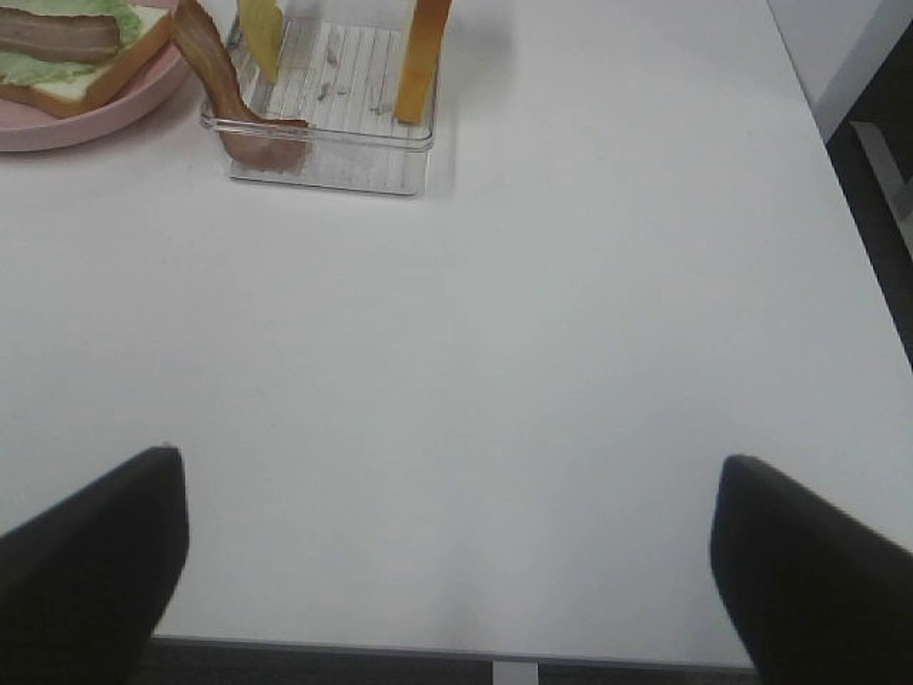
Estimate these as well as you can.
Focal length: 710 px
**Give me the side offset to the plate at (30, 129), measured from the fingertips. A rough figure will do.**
About 24 cm left, I think.

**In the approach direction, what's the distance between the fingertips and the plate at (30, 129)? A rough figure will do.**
I'd say 32 cm.

